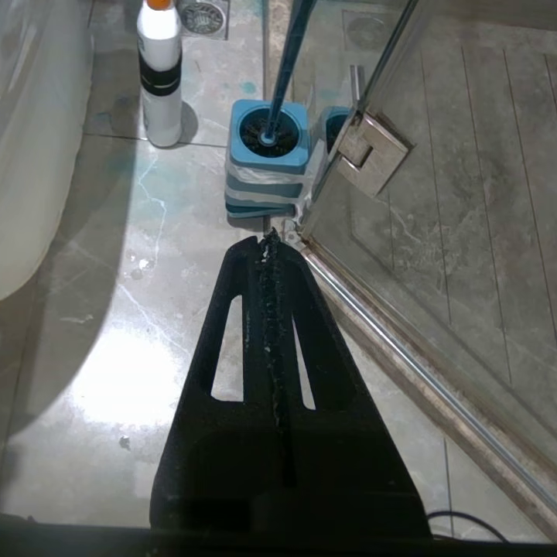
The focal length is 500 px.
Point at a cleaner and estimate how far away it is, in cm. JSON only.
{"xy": [162, 77], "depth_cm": 66.3}
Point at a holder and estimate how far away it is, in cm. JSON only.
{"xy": [266, 155], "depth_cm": 63.8}
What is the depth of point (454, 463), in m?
0.66
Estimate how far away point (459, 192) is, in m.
0.46
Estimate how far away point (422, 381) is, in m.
0.65
